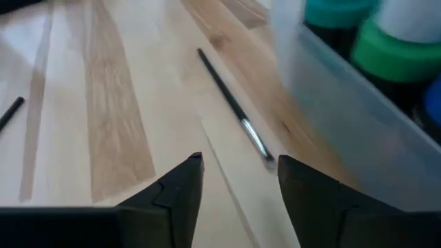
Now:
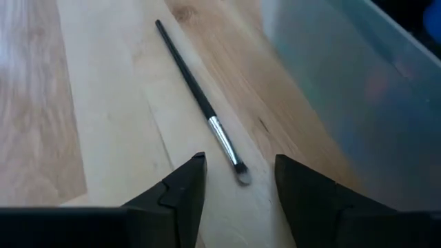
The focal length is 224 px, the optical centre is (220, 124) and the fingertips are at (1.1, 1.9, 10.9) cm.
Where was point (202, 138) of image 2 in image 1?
[237, 136]
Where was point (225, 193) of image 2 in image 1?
[256, 175]
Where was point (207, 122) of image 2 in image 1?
[241, 124]
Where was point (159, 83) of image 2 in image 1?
[203, 96]
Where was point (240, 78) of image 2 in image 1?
[265, 90]
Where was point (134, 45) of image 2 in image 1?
[181, 68]
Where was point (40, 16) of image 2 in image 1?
[110, 49]
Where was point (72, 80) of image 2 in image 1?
[137, 97]
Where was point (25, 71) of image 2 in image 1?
[104, 92]
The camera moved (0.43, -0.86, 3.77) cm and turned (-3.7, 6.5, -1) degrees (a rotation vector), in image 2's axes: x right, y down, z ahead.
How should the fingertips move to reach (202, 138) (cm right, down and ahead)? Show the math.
Match in image 1: (237, 136)
Lens distortion: small
With the camera's turn undone = (237, 136) rotated by (3.7, -6.5, 1) degrees = (211, 122)
Shift in y = 122 - 138 = -16 px
Pixels from centre = 122 - 124 = -2 px
Depth = (focal length * move down - pixels from centre * move ahead) / shift = (224 * (-0.86) - (-2) * 3.77) / (-16) = (-192.64 - (-7.54)) / (-16) = -185.1 / (-16) = 11.6 cm
Right of the camera = (x - centre x) * depth / focal length = (202 - 220) * 11.6 / 224 = -0.9 cm
Down from the camera = (y - centre y) * depth / focal length = (138 - 124) * 11.6 / 224 = 0.7 cm
Offset = (right, down, depth) - fingertips = (-0.9, 0.7, 11.6) - (1.1, 1.9, 10.9) = (-2.0, -1.2, 0.7) cm
Would closing now pinch that exact spot? maybe
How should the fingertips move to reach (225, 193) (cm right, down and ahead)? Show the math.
Match in image 1: (256, 175)
Lens distortion: small
With the camera's turn undone = (256, 175) rotated by (3.7, -6.5, 1) degrees = (229, 160)
Shift in y = 160 - 193 = -33 px
Pixels from centre = 160 - 124 = 36 px
Depth = (focal length * move down - pixels from centre * move ahead) / shift = (224 * (-0.86) - 36 * 3.77) / (-33) = (-192.64 - 135.72) / (-33) = -328.36 / (-33) = 10.0 cm
Right of the camera = (x - centre x) * depth / focal length = (225 - 220) * 10.0 / 224 = 0.2 cm
Down from the camera = (y - centre y) * depth / focal length = (193 - 124) * 10.0 / 224 = 3.1 cm
Offset = (right, down, depth) - fingertips = (0.2, 3.1, 10.0) - (1.1, 1.9, 10.9) = (-0.9, 1.2, -0.9) cm
Would closing now pinch that exact spot? yes
